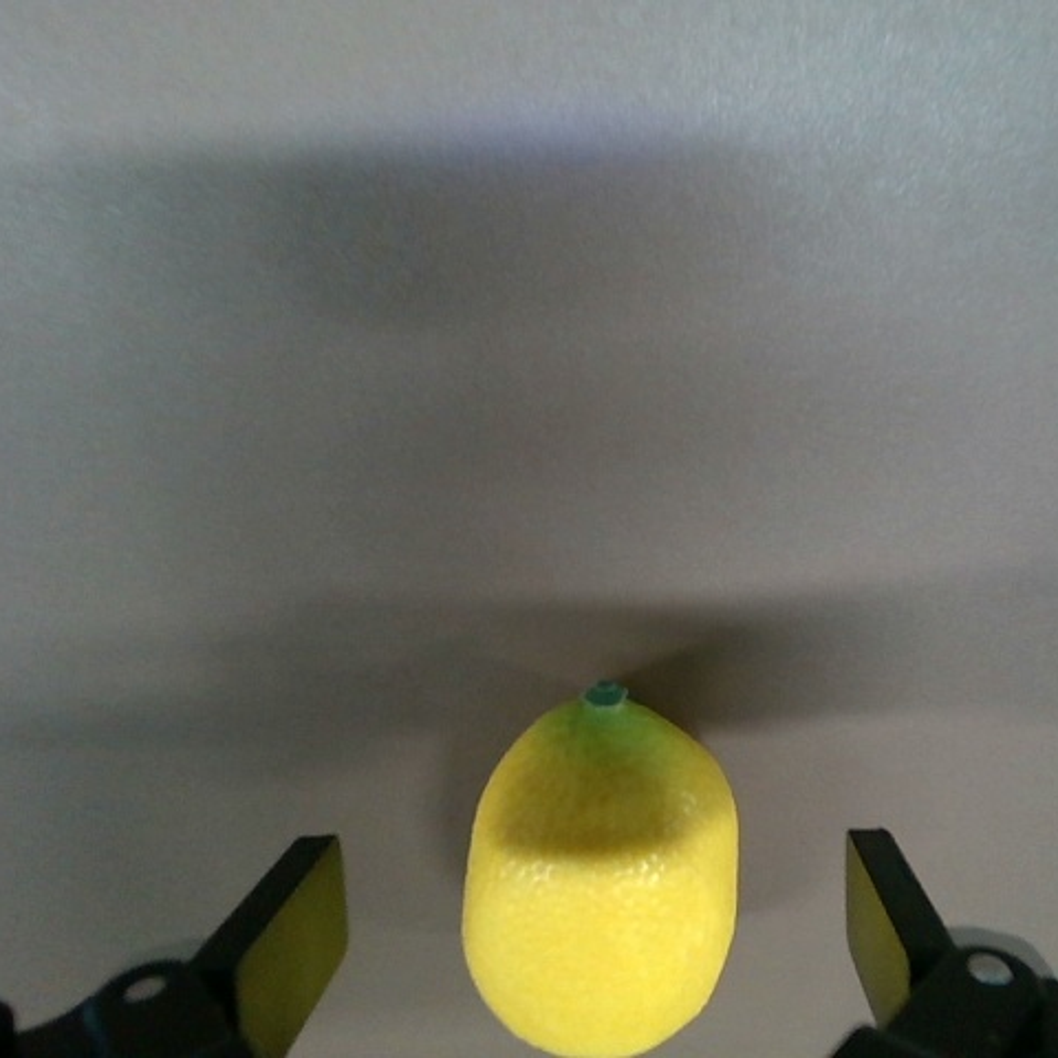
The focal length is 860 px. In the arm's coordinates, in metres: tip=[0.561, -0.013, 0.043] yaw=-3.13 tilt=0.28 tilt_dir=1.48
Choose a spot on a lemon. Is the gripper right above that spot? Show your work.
Lemon: at (600, 898)
Where the gripper would land: (597, 843)
Gap right in the picture ≈ 0.001 m
Gap up in the picture ≈ -0.007 m
Picture right, in the arm's axes = (cos(yaw), sin(yaw)) = (cos(-3.13), sin(-3.13)) = (-1.000, -0.012)
Picture up, in the arm's axes = (-sin(yaw), cos(yaw)) = (0.012, -1.000)
Move = gap right * picture right + gap up * picture up = 0.001 * (-1.000, -0.012) + (-0.007) * (0.012, -1.000) = (-0.001, 0.007) m
Target = tip + move = (0.561, -0.013) + (-0.001, 0.007) = (0.560, -0.006) m
Distance to move = sqrt((-0.001)^2 + 0.007^2) = 0.007 m
Lined up (within 0.02 m)? 0.007 < 0.02, so yes
